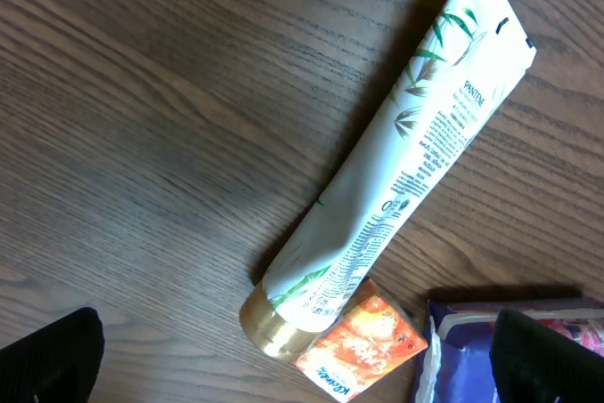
Query: Estimate the straight-line distance from the gripper tips to the purple pack at (x=454, y=378).
Result: 17 centimetres
Query: Is the small orange tissue packet at (x=373, y=339) less than 7 centimetres from where the fingers end? (yes/no)
Result: No
